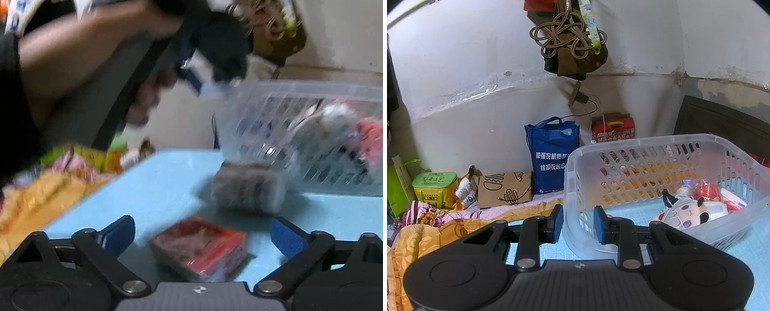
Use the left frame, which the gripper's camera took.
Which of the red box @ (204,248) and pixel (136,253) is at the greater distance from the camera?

pixel (136,253)

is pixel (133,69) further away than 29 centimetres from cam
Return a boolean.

false

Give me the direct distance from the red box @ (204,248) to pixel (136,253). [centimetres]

7.2 centimetres

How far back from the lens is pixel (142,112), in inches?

5.7 inches

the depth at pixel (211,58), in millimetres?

193 millimetres

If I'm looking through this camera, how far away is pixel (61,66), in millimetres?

87 millimetres

